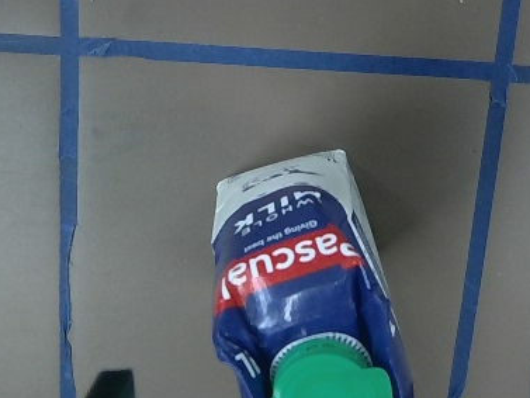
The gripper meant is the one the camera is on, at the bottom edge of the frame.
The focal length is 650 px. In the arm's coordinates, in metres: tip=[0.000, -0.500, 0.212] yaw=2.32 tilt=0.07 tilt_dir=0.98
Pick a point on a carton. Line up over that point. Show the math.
Carton: pixel (293, 256)
Where the gripper would land: (319, 316)
Offset right in the picture ≈ -0.008 m
Offset up in the picture ≈ 0.015 m
Picture right, in the arm's axes = (cos(yaw), sin(yaw)) = (cos(2.32), sin(2.32)) = (-0.681, 0.732)
Picture up, in the arm's axes = (-sin(yaw), cos(yaw)) = (-0.732, -0.681)
Move = offset right * picture right + offset up * picture up = -0.008 * (-0.681, 0.732) + 0.015 * (-0.732, -0.681) = (-0.006, -0.016) m
Goal = tip + move = (0.000, -0.500) + (-0.006, -0.016) = (-0.006, -0.516) m
Distance to move = sqrt((-0.006)^2 + (-0.016)^2) = 0.017 m
Lined up to begin with (within 0.02 m)? 0.017 < 0.02, so yes
